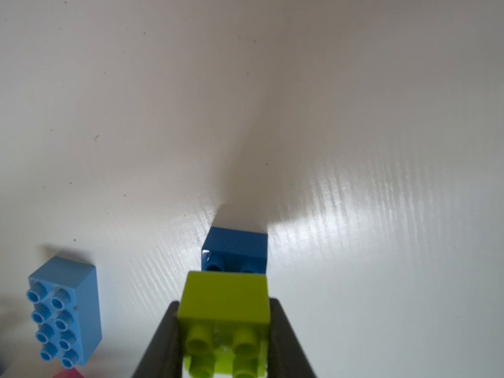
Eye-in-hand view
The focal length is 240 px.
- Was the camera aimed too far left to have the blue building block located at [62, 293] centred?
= no
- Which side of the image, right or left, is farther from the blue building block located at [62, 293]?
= right
